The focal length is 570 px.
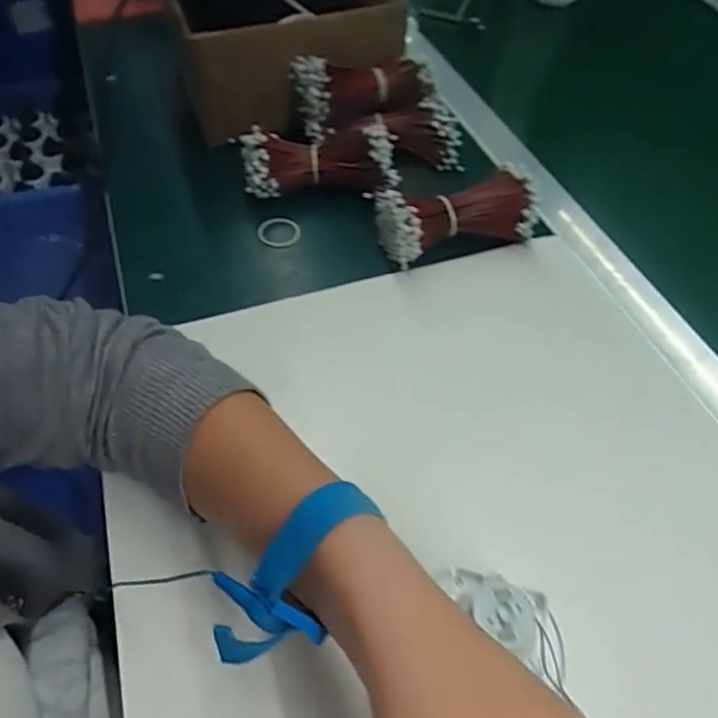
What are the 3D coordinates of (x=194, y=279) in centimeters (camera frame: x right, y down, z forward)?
(-16.2, -7.8, 55.1)

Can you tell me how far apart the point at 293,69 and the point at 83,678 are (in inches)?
18.71

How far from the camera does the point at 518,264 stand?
0.459 metres

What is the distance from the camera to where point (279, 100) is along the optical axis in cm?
51.4

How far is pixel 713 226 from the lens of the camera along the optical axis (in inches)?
44.16

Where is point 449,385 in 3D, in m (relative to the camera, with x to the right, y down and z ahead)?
(0.077, 0.022, 0.497)

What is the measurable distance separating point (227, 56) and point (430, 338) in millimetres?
299

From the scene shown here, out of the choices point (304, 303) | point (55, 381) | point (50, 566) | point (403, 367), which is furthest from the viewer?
point (403, 367)

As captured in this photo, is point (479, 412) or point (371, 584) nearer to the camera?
point (371, 584)

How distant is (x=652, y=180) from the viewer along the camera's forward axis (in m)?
1.048

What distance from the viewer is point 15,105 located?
1364mm

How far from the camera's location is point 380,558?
208mm

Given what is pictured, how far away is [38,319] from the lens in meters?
0.277

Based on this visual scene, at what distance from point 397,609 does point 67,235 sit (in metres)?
0.746

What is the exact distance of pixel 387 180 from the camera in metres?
0.478

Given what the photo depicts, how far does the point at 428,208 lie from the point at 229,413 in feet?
0.820

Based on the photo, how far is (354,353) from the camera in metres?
0.472

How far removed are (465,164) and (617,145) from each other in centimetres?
62.0

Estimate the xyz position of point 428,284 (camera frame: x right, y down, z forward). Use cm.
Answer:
(5.5, -5.9, 45.4)

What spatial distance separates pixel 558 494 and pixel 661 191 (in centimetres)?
79.2

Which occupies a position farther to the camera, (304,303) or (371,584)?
(304,303)

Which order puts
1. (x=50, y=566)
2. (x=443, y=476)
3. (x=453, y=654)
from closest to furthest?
1. (x=453, y=654)
2. (x=50, y=566)
3. (x=443, y=476)

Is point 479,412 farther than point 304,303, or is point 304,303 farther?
point 479,412
